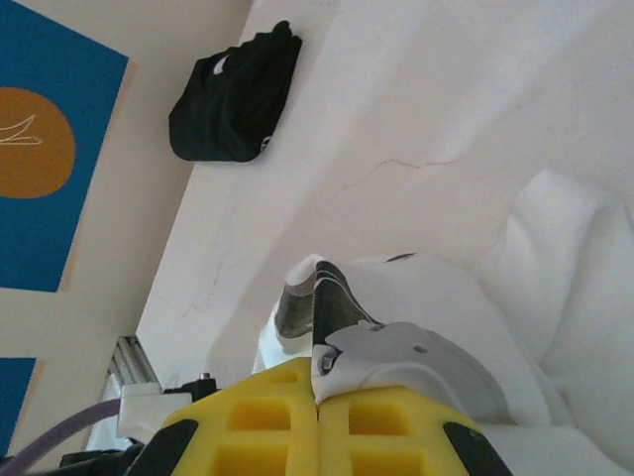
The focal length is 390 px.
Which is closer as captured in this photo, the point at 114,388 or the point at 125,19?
the point at 125,19

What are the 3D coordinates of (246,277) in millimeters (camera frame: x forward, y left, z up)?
(474, 84, -47)

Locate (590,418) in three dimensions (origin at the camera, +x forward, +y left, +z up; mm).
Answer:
(206, -148, -97)

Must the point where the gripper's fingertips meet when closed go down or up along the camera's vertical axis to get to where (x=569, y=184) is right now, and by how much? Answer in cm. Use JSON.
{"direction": "up", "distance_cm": 6.6}

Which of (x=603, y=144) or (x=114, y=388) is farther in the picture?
(x=114, y=388)

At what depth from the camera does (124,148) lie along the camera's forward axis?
652 mm

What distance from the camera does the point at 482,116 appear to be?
0.289 meters

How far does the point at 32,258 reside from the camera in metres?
0.619

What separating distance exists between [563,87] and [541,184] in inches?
2.60

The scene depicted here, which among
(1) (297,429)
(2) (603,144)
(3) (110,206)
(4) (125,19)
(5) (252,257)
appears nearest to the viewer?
(1) (297,429)

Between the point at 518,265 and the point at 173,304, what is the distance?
510 mm

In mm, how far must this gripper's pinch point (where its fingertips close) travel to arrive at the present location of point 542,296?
196

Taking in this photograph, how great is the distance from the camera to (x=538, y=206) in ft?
0.813

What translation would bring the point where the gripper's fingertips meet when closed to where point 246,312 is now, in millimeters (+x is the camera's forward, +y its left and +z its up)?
(364, 82, -54)

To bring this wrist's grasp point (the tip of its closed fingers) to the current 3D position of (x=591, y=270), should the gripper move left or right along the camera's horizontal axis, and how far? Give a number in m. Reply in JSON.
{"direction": "right", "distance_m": 0.157}

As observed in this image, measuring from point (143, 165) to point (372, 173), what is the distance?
48.2 centimetres

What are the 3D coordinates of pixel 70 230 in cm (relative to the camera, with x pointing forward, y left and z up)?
(64.1, 40.5, 1.2)

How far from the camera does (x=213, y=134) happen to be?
50.4 cm

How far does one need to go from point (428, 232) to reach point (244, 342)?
0.842 feet

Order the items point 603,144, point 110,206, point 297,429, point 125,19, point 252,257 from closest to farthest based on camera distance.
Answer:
point 297,429
point 603,144
point 252,257
point 125,19
point 110,206

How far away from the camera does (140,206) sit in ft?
2.283

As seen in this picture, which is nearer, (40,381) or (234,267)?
(234,267)

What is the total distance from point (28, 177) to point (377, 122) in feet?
1.775

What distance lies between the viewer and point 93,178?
25.13 inches

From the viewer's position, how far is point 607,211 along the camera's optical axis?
8.68 inches

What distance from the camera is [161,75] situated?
65.5 cm

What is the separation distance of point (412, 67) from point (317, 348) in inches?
13.21
